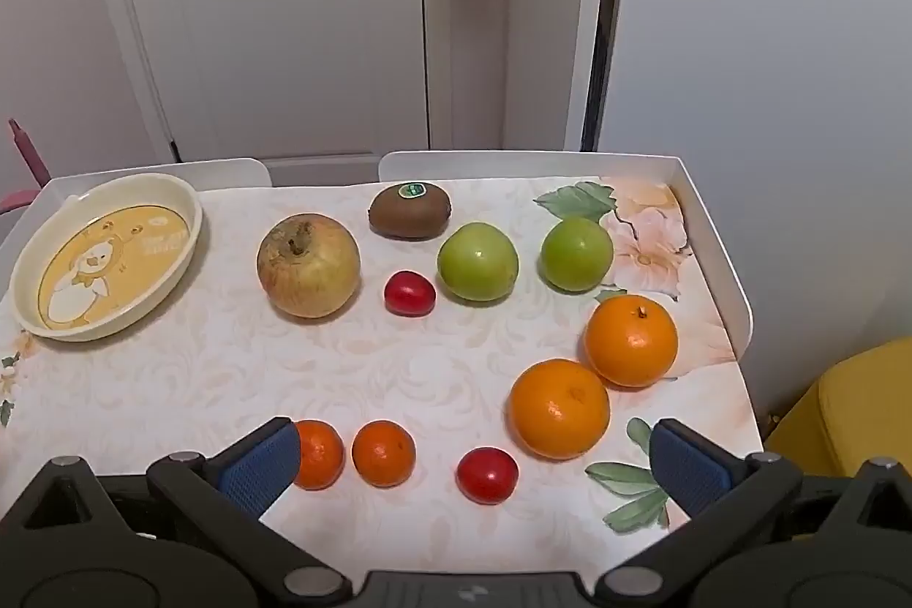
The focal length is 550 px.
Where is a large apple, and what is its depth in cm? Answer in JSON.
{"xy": [307, 262], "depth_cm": 34.1}
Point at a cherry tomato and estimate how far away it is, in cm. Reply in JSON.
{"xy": [485, 473], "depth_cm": 28.0}
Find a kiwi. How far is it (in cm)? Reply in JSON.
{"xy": [417, 208], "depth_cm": 41.6}
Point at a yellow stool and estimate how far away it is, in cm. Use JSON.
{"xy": [896, 400], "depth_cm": 68.9}
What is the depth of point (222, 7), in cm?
110.0
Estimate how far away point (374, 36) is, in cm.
119.6
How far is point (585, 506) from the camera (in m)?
0.289
